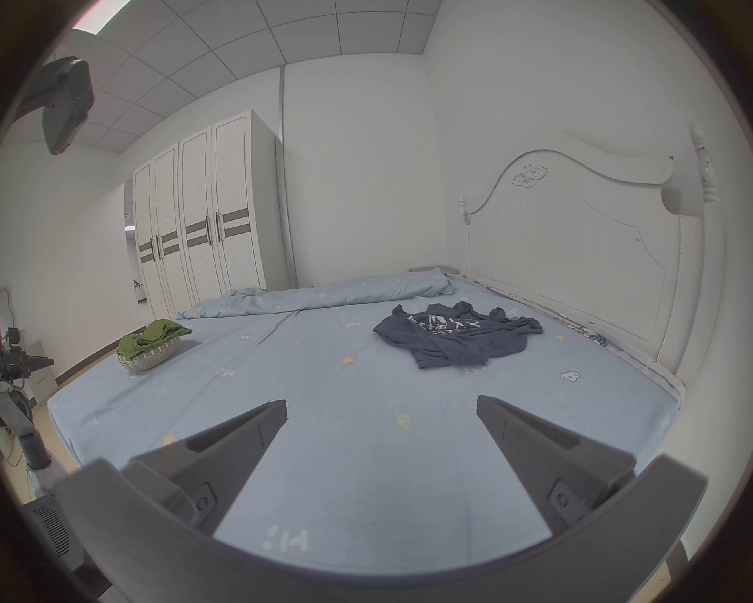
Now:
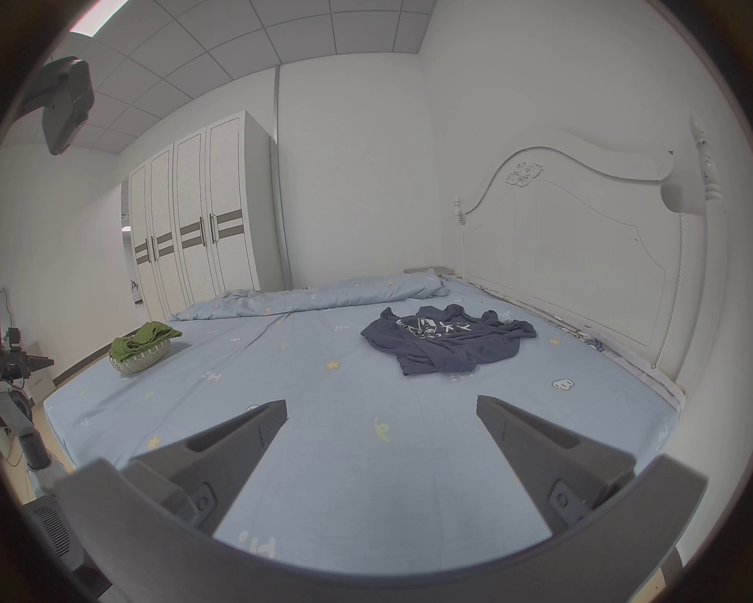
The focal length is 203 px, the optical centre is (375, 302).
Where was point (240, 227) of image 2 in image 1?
[246, 226]
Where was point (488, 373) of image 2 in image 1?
[500, 367]
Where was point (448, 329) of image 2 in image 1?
[459, 325]
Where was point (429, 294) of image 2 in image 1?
[436, 292]
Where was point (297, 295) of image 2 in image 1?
[305, 294]
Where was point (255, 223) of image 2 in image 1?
[261, 222]
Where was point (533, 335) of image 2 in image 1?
[540, 331]
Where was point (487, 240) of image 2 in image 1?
[492, 240]
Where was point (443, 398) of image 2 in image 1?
[459, 390]
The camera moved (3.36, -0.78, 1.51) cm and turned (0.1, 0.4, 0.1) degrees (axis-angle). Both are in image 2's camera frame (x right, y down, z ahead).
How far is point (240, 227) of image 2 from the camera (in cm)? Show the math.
Match in image 1: (246, 226)
Lens distortion: too large to triangulate
Estimated depth ≈ 131.6 cm
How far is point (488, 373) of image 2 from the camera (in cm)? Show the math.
Match in image 1: (500, 367)
Lens distortion: too large to triangulate
Estimated depth ≈ 38.7 cm
